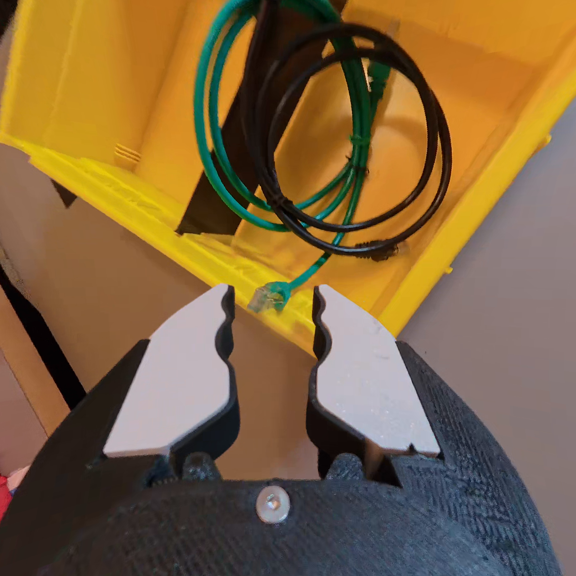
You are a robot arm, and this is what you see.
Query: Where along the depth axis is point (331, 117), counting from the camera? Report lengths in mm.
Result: 229 mm.
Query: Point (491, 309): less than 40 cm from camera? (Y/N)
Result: Y.
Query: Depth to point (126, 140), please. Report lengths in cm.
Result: 26.7 cm.
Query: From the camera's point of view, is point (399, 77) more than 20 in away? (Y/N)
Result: N.
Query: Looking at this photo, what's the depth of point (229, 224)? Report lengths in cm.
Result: 23.5 cm.
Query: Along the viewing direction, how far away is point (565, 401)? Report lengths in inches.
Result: 7.8 in.
